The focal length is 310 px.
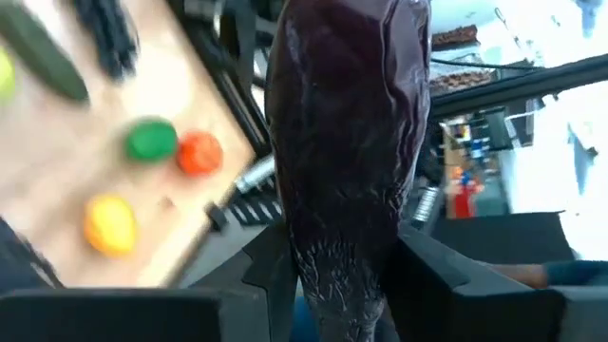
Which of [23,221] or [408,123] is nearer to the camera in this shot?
[408,123]

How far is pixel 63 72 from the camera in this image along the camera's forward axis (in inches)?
14.52

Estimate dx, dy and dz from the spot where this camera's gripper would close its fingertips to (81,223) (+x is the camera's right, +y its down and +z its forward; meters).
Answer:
(-0.294, 0.044, 0.275)

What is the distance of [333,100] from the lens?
63 mm

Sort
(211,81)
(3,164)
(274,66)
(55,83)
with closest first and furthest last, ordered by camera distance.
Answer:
1. (274,66)
2. (3,164)
3. (55,83)
4. (211,81)

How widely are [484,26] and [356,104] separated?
5717 mm

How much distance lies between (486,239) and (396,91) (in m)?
2.191

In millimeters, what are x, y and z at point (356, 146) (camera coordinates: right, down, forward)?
(11, -6, 68)

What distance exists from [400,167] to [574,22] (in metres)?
4.527

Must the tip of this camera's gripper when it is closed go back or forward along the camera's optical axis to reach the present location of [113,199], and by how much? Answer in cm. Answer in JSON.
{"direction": "forward", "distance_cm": 27.6}

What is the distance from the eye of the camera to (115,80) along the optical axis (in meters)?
0.445

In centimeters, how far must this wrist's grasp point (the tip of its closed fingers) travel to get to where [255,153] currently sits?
63.4

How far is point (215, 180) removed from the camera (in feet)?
1.967

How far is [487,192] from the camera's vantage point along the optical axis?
413.1cm

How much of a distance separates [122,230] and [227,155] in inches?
11.55

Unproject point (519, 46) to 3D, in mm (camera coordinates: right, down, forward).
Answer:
(2846, -1713, 4072)

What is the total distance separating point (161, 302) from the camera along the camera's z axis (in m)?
0.036

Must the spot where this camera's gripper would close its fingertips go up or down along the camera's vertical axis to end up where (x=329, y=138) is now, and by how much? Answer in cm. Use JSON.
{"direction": "up", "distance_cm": 2.7}

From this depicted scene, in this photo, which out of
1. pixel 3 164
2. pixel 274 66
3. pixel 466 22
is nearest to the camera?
pixel 274 66

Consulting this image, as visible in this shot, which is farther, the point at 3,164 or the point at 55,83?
the point at 55,83

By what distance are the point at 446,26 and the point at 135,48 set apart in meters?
5.449

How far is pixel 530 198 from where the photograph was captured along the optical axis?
381.5 centimetres

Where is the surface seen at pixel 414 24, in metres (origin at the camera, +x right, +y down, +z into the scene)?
(0.021, -0.029, 0.058)

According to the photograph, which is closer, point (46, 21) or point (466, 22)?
point (46, 21)

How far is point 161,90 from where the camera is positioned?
521 mm

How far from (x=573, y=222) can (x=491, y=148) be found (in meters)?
1.493

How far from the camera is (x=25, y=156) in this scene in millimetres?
345
